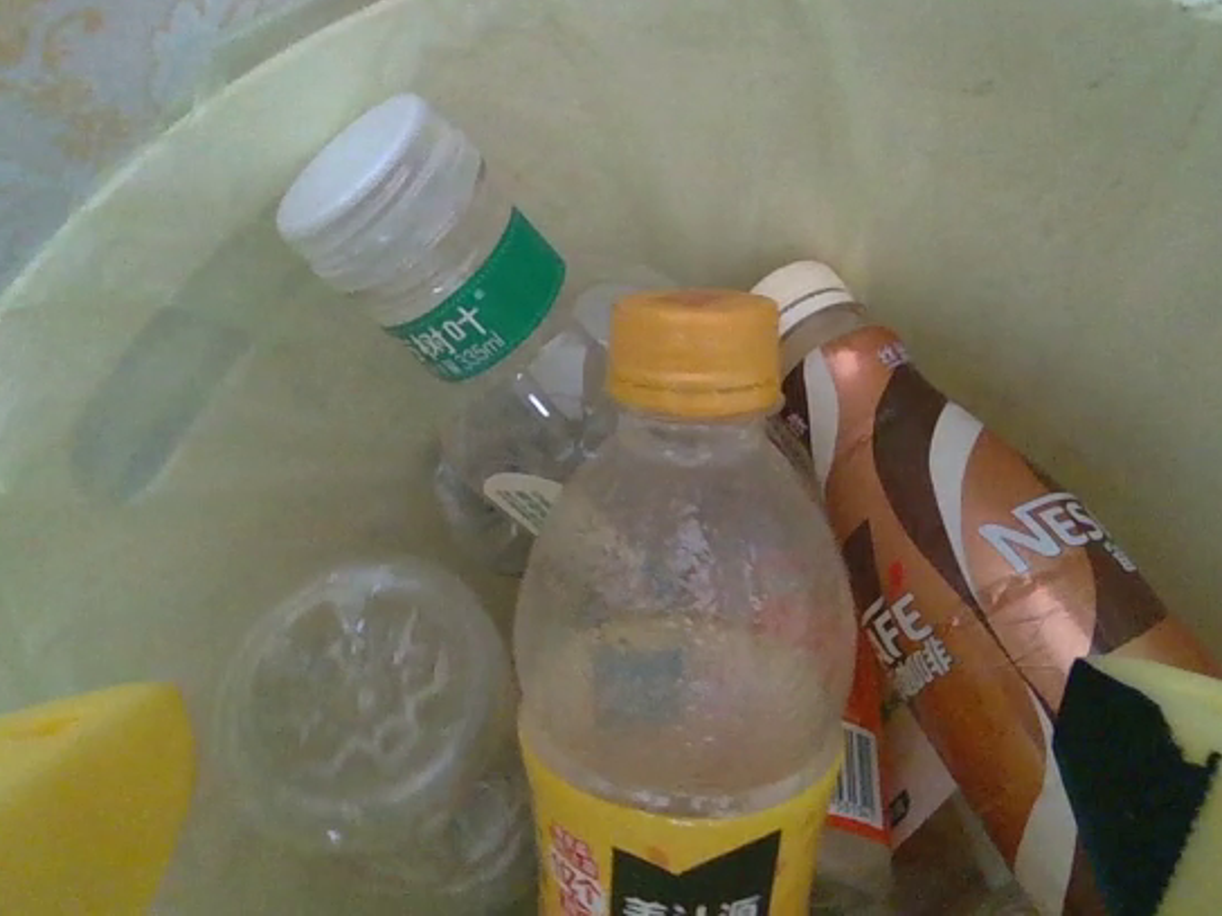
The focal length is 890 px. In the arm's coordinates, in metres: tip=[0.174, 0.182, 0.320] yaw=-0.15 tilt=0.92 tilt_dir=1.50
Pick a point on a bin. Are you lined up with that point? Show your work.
Bin: pixel (1025, 129)
Going straight down, the gripper lands at: (665, 749)
Gap right in the picture ≈ 0.079 m
Gap up in the picture ≈ 0.114 m
Picture right, in the arm's axes = (cos(yaw), sin(yaw)) = (cos(-0.15), sin(-0.15)) = (0.989, -0.149)
Picture up, in the arm's axes = (-sin(yaw), cos(yaw)) = (0.149, 0.989)
Move = gap right × picture right + gap up × picture up = 0.079 × (0.989, -0.149) + 0.114 × (0.149, 0.989) = (0.095, 0.101) m
New position = tip + move = (0.174, 0.182) + (0.095, 0.101) = (0.269, 0.283) m
Length of the move = √(0.095² + 0.101²) = 0.139 m
Lined up (within 0.02 m)? 0.139 ≥ 0.02, so no
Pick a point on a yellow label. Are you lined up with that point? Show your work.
Yellow label: pixel (577, 818)
Going straight down, the gripper lands at: (665, 749)
Gap right in the picture ≈ -0.016 m
Gap up in the picture ≈ -0.010 m
Picture right, in the arm's axes = (cos(yaw), sin(yaw)) = (cos(-0.15), sin(-0.15)) = (0.989, -0.149)
Picture up, in the arm's axes = (-sin(yaw), cos(yaw)) = (0.149, 0.989)
Move = gap right × picture right + gap up × picture up = -0.016 × (0.989, -0.149) + (-0.010) × (0.149, 0.989) = (-0.017, -0.008) m
New position = tip + move = (0.174, 0.182) + (-0.017, -0.008) = (0.157, 0.174) m
Length of the move = √((-0.017)² + (-0.008)²) = 0.019 m
Lined up (within 0.02 m)? 0.019 < 0.02, so yes
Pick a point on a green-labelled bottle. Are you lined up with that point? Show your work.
Green-labelled bottle: pixel (428, 253)
Going straight down, the gripper lands at: (665, 749)
Gap right in the picture ≈ -0.041 m
Gap up in the picture ≈ 0.089 m
Picture right, in the arm's axes = (cos(yaw), sin(yaw)) = (cos(-0.15), sin(-0.15)) = (0.989, -0.149)
Picture up, in the arm's axes = (-sin(yaw), cos(yaw)) = (0.149, 0.989)
Move = gap right × picture right + gap up × picture up = -0.041 × (0.989, -0.149) + 0.089 × (0.149, 0.989) = (-0.027, 0.094) m
New position = tip + move = (0.174, 0.182) + (-0.027, 0.094) = (0.147, 0.276) m
Length of the move = √((-0.027)² + 0.094²) = 0.098 m
Lined up (within 0.02 m)? 0.098 ≥ 0.02, so no
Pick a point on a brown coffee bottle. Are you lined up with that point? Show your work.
Brown coffee bottle: pixel (955, 559)
Going straight down, the gripper lands at: (665, 749)
Gap right in the picture ≈ 0.061 m
Gap up in the picture ≈ 0.039 m
Picture right, in the arm's axes = (cos(yaw), sin(yaw)) = (cos(-0.15), sin(-0.15)) = (0.989, -0.149)
Picture up, in the arm's axes = (-sin(yaw), cos(yaw)) = (0.149, 0.989)
Move = gap right × picture right + gap up × picture up = 0.061 × (0.989, -0.149) + 0.039 × (0.149, 0.989) = (0.066, 0.029) m
New position = tip + move = (0.174, 0.182) + (0.066, 0.029) = (0.240, 0.211) m
Length of the move = √(0.066² + 0.029²) = 0.072 m
Lined up (within 0.02 m)? 0.072 ≥ 0.02, so no
